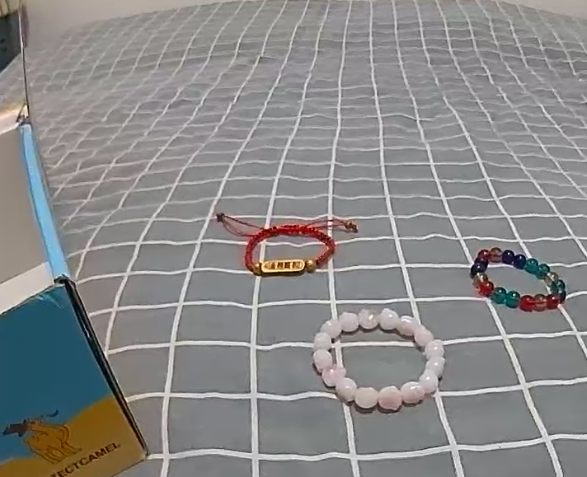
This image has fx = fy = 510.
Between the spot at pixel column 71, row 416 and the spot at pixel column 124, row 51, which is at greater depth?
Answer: spot at pixel column 124, row 51
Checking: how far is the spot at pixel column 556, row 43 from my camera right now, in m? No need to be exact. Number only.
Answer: 0.91
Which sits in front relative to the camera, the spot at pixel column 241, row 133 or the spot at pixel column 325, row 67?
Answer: spot at pixel column 241, row 133
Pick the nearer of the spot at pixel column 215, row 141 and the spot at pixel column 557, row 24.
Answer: spot at pixel column 215, row 141
